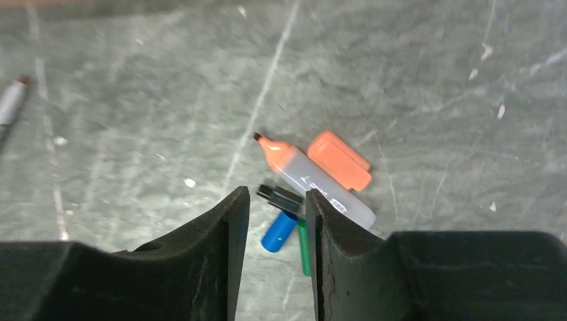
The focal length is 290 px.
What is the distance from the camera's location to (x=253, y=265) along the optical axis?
231 mm

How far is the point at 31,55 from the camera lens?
22.1 centimetres

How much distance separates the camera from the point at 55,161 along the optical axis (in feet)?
0.770

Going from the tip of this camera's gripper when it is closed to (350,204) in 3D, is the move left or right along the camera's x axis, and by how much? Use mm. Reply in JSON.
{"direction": "right", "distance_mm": 49}

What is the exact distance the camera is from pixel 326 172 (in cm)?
20.0

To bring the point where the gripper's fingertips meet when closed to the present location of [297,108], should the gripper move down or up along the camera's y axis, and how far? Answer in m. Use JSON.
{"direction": "up", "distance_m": 0.055}

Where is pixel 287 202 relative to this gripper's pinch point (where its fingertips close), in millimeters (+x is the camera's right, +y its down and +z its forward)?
(5, 13, 61)

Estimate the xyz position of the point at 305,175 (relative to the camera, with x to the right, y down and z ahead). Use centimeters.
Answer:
(1.1, 1.1, 20.2)

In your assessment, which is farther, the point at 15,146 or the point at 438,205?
the point at 15,146

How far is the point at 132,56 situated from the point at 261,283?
20.0cm

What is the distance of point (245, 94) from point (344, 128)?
2.94 inches

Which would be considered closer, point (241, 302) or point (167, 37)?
point (167, 37)

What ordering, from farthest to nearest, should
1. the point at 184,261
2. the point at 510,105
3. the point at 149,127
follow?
the point at 149,127
the point at 510,105
the point at 184,261

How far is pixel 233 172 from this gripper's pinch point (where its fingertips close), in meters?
0.080

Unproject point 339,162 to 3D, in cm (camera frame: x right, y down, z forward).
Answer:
(3.4, 0.2, 19.6)

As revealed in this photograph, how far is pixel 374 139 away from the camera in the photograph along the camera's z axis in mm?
205

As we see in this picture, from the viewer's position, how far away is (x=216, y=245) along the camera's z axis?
8.8 centimetres

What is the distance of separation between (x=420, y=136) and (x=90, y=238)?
276 millimetres

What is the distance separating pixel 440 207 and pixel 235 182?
0.499 feet

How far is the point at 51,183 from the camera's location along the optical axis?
23.8cm

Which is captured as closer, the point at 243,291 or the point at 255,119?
the point at 255,119

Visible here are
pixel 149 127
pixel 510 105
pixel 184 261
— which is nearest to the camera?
pixel 184 261

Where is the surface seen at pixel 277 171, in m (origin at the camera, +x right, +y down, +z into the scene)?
(-0.008, 0.009, 0.210)

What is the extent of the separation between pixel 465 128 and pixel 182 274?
203 millimetres

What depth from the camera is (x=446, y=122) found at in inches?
7.78

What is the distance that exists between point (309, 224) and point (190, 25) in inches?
6.49

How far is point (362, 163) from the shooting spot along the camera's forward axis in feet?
0.637
